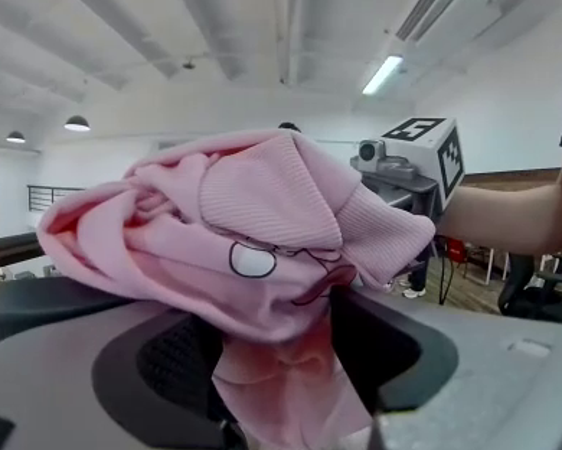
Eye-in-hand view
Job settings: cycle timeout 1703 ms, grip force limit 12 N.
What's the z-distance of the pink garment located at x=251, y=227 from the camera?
Approximately 92 millimeters
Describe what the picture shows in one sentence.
A gripper with dark fingers holds a bunched-up pink garment in a bright room with a white ceiling, while a person's arm and a device with black-and-white markers are visible on the right.
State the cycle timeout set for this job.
1703 ms
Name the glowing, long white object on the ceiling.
A ceiling light
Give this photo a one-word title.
Laundry
